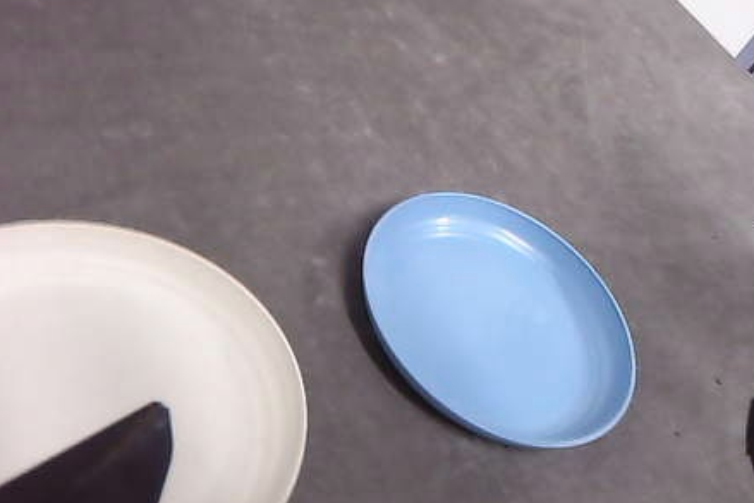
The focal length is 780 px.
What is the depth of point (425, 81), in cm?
69.5
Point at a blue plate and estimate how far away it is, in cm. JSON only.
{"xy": [497, 318], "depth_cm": 52.8}
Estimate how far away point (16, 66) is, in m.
0.484
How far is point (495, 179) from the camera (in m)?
0.646
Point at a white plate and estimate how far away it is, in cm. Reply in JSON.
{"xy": [74, 388], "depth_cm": 37.1}
